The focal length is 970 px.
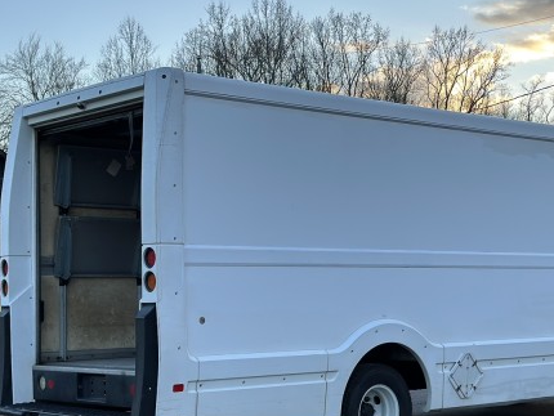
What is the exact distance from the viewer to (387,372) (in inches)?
314

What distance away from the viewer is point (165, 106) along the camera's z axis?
6872 millimetres

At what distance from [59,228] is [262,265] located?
2.08m

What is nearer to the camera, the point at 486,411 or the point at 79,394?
the point at 79,394

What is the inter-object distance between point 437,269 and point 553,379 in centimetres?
184

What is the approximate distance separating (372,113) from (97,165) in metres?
2.48

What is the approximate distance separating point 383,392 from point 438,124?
2413 millimetres

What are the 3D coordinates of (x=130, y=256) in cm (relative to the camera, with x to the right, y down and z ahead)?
(-132, 44, 879)

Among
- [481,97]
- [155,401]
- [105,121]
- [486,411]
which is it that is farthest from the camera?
[481,97]

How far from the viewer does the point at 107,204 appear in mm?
8710

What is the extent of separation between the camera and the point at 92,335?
8.59 meters

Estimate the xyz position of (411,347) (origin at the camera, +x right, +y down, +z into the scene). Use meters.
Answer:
(1.13, 1.17, 8.04)

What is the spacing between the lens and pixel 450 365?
327 inches

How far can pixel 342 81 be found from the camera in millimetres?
44311

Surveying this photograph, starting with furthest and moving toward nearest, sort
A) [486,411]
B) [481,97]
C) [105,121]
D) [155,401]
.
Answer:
[481,97]
[486,411]
[105,121]
[155,401]

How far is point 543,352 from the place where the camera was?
9051 millimetres

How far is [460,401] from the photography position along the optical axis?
8383 millimetres

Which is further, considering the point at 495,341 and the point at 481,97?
the point at 481,97

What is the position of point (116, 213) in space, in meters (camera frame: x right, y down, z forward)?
(-1.44, 0.05, 8.77)

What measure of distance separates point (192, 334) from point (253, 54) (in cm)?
3772

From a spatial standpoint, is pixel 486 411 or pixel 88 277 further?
pixel 486 411

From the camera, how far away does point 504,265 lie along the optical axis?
8878 millimetres

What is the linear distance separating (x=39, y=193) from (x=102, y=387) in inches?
74.7
